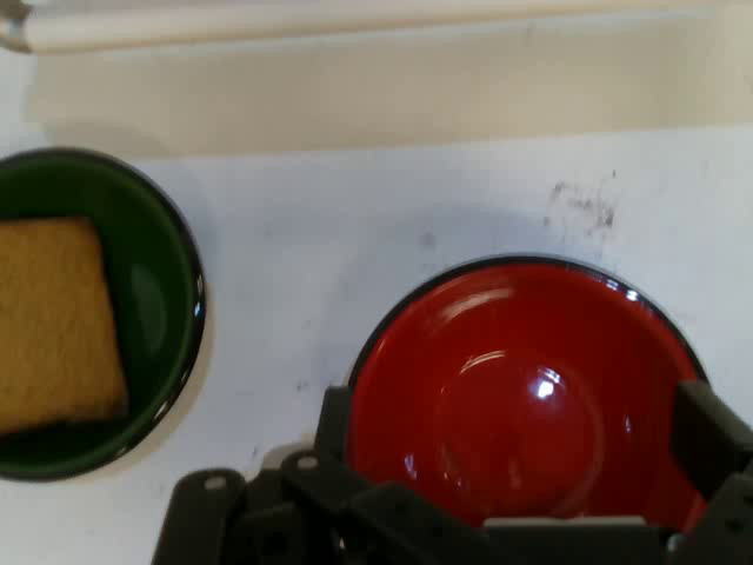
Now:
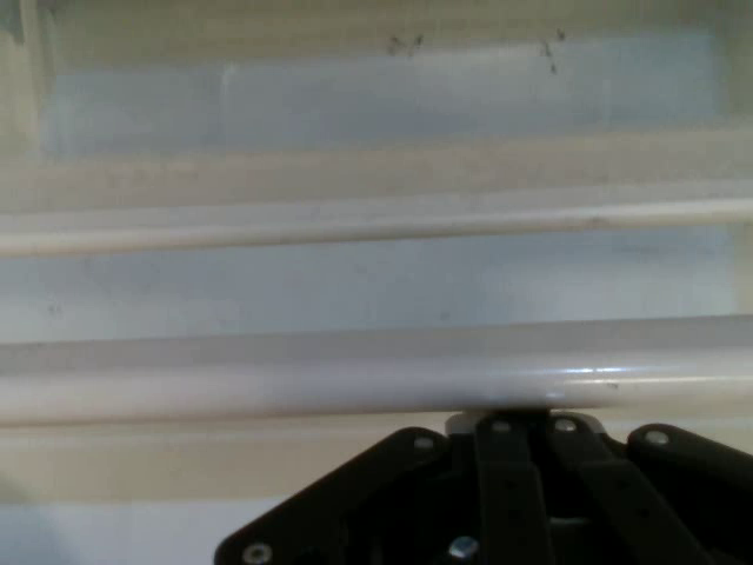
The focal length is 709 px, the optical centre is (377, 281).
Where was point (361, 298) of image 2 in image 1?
out of view
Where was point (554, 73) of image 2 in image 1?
out of view
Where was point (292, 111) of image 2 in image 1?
out of view
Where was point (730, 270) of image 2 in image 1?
out of view
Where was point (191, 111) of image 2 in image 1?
out of view
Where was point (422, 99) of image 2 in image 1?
out of view
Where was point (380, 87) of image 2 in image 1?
out of view
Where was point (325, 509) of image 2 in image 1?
on the gripper
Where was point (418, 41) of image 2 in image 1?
out of view
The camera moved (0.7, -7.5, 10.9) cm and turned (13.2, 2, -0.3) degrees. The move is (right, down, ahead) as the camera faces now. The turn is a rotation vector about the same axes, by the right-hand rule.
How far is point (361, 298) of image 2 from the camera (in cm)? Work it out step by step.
Same point in image 1: out of view, so can't triangulate
Depth by eye ≈ 31.5 cm
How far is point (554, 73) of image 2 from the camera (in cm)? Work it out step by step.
Same point in image 1: out of view, so can't triangulate
Depth by eye ≈ 33.4 cm
